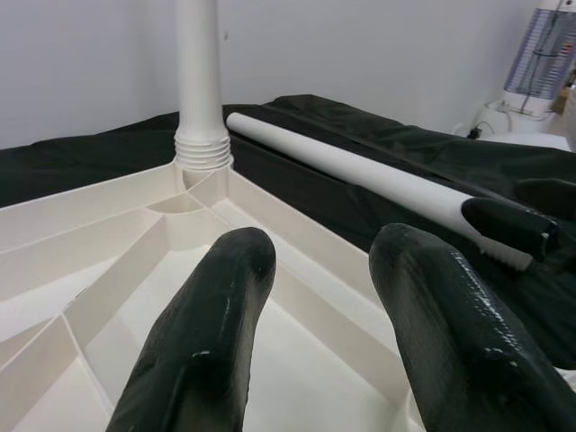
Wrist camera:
### Give me the range from the camera to the spot at (115,135).
A. 19.7 in
B. 10.1 in
A. 19.7 in

### Give an estimate of the distance between the spot at (356,157) and the spot at (328,415).
A. 10.3 in
B. 5.9 in
A. 10.3 in

### How far back from the lens is the spot at (148,109)?
A. 21.5 in
B. 13.4 in
C. 34.7 in
D. 8.3 in
A. 21.5 in

### please estimate depth for the spot at (356,157)
A. 15.4 in
B. 22.8 in
C. 7.1 in
D. 10.4 in
A. 15.4 in

### Which is at a greater distance from the camera, the spot at (128,181) or the spot at (151,245)?
A. the spot at (128,181)
B. the spot at (151,245)
A. the spot at (128,181)

### How far does the camera sit from the spot at (140,107)?
A. 21.2 in
B. 34.2 in
A. 21.2 in

